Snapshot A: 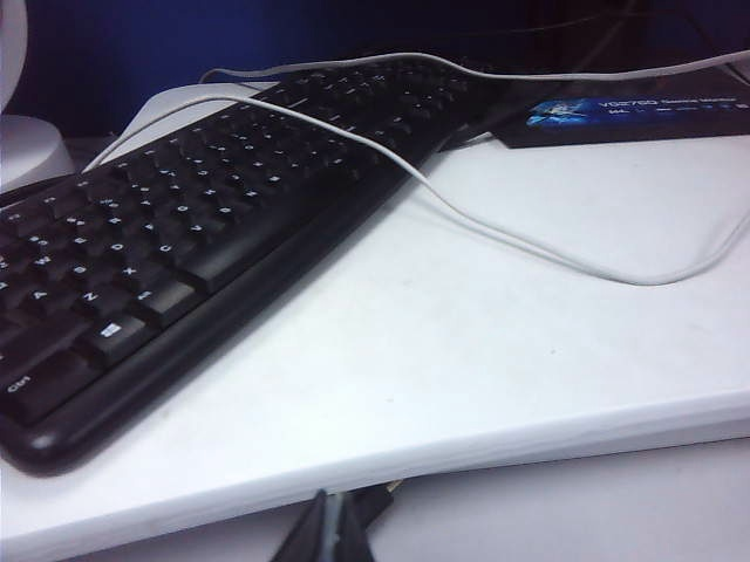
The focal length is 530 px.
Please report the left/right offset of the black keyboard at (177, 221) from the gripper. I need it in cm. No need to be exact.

Approximately 9cm to the left.

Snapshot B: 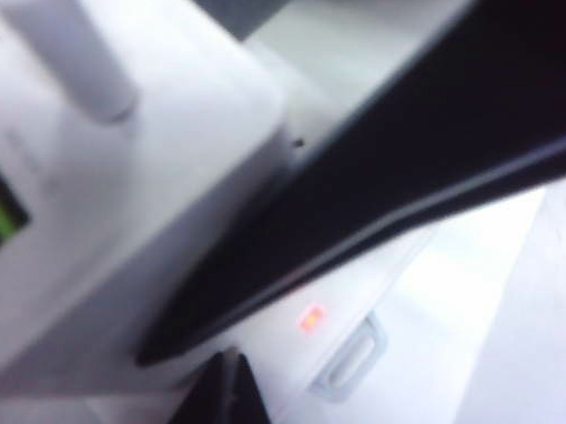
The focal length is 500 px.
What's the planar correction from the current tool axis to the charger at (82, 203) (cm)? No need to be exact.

1cm to the left and 5cm up should do it.

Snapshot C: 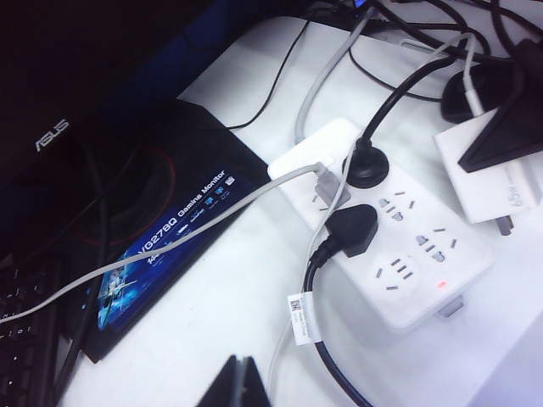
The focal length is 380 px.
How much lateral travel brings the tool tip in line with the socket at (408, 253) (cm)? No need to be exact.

Should be 10cm to the right.

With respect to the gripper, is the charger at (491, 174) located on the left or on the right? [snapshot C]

Confirmed: right.

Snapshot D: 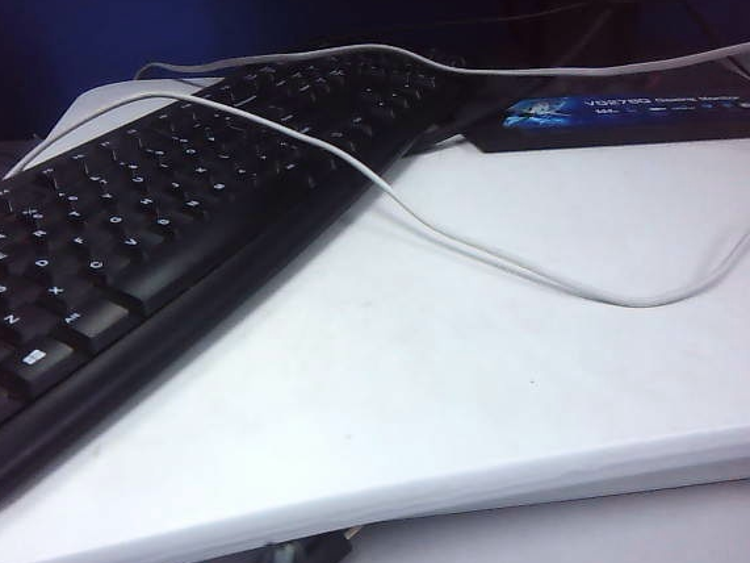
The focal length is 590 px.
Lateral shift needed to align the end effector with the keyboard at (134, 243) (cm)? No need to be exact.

Looks like 7cm to the left.

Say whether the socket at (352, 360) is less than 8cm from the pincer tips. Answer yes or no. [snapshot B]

Yes

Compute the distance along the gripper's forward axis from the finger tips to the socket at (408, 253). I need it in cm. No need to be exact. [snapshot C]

16cm along the approach axis.

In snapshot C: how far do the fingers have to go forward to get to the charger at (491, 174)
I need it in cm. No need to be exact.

About 16cm, forward only.

